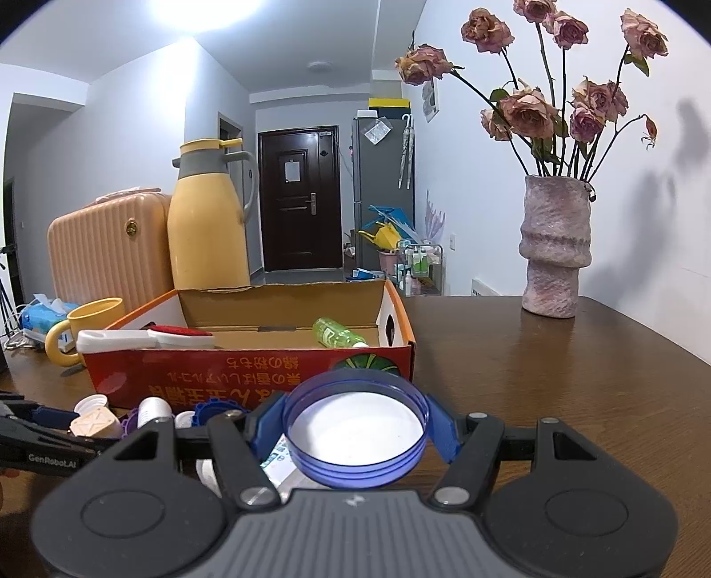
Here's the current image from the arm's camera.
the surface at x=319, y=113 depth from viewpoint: 4.0m
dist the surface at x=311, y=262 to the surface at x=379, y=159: 2.3m
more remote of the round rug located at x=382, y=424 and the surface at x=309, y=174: Not in view
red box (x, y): x=249, y=369
